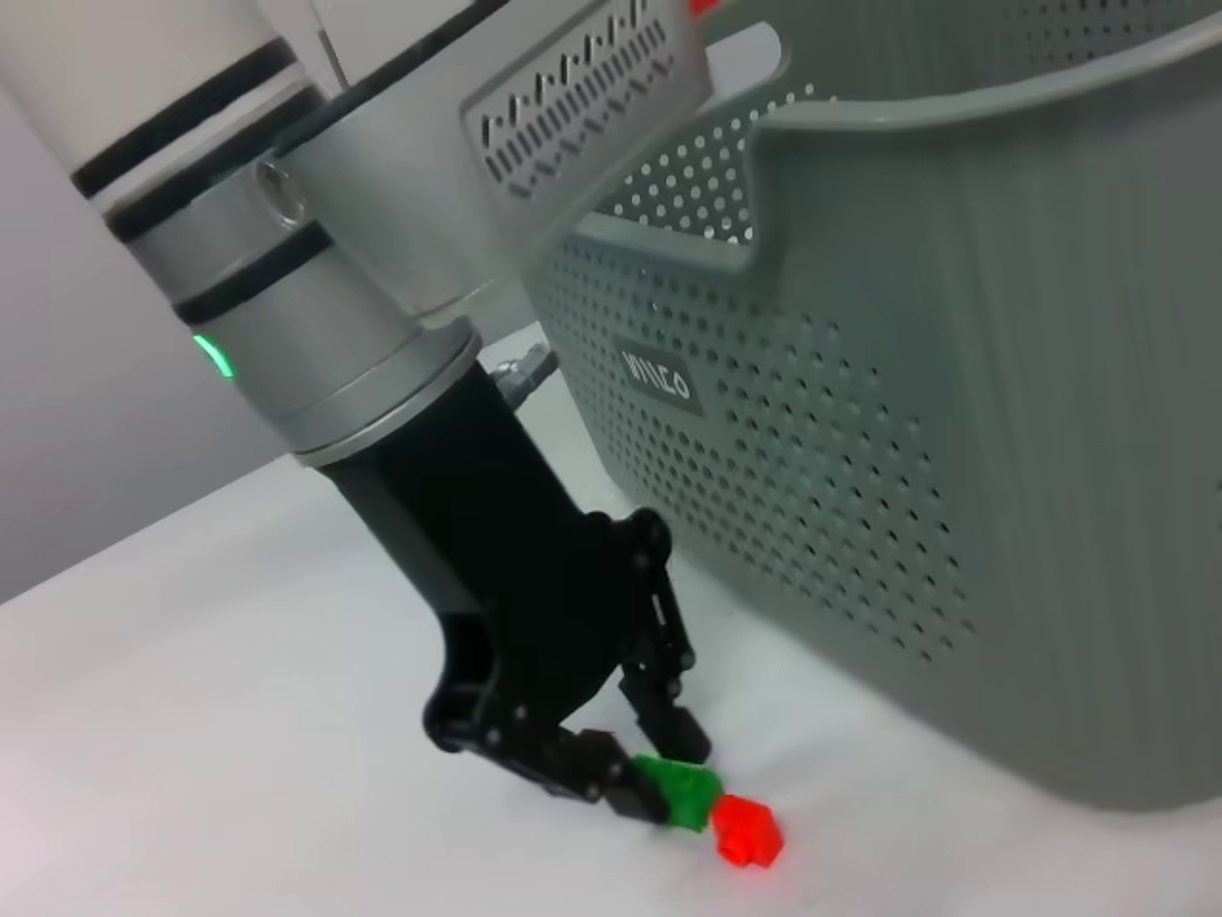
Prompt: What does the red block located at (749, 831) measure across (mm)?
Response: 18 mm

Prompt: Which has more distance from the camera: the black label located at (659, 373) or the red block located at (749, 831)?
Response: the black label

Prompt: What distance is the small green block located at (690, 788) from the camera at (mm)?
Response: 346 mm

